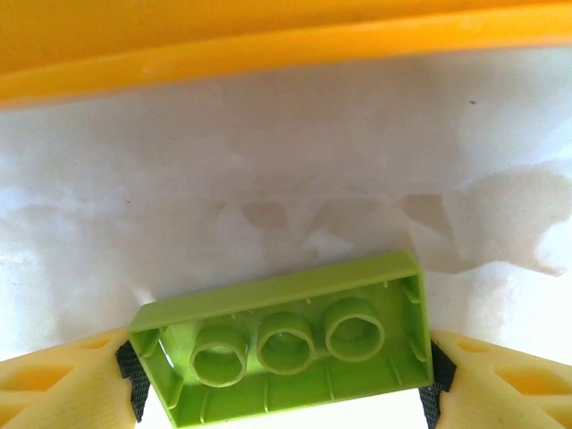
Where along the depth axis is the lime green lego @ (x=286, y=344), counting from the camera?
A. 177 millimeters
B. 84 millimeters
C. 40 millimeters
B

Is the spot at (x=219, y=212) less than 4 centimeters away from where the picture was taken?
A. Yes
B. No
B

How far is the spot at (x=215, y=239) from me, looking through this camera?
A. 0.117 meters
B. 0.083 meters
B

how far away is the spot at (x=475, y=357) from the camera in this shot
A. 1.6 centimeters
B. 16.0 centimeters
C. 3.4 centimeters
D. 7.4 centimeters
D

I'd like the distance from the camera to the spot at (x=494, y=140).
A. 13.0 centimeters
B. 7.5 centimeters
B

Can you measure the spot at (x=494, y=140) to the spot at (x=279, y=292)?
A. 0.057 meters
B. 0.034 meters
A

